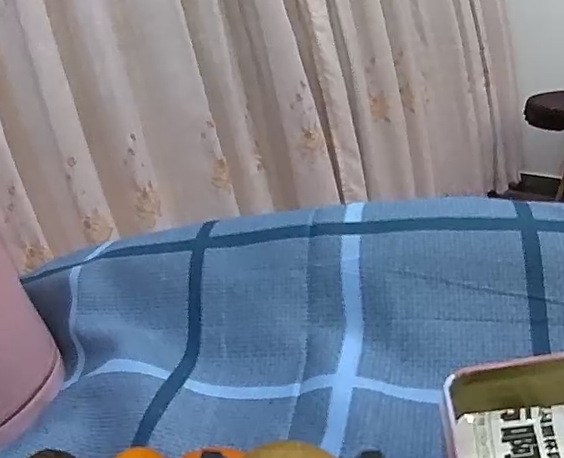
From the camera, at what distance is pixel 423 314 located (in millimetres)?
267

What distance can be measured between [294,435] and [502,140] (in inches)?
91.89

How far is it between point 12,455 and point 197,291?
6.23 inches

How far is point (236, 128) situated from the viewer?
130.1cm

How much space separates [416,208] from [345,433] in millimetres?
148

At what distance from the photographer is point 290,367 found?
27.9 centimetres

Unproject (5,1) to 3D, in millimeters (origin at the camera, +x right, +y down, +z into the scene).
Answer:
(-555, -503, 868)

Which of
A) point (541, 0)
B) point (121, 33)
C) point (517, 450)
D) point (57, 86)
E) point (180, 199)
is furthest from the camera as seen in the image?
point (541, 0)

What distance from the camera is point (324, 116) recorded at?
148.7 centimetres

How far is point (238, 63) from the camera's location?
130.1 cm

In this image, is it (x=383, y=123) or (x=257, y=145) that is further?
(x=383, y=123)

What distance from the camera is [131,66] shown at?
3.702ft

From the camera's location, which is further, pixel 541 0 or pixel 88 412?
pixel 541 0

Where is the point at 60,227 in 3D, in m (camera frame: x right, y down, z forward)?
(-0.469, -0.020, 1.018)

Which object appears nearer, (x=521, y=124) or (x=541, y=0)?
(x=541, y=0)

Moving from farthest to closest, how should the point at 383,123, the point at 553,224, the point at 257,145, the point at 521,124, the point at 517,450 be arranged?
the point at 521,124 → the point at 383,123 → the point at 257,145 → the point at 553,224 → the point at 517,450

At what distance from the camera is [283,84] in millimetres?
1323

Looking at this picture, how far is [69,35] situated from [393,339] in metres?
1.023

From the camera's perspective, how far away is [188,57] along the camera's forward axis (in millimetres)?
1156

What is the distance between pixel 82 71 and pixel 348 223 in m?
0.928

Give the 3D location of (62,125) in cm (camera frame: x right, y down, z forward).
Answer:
(-44.2, -23.0, 96.6)

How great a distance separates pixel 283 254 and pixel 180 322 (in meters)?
0.081

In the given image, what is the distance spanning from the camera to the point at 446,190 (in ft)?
6.643
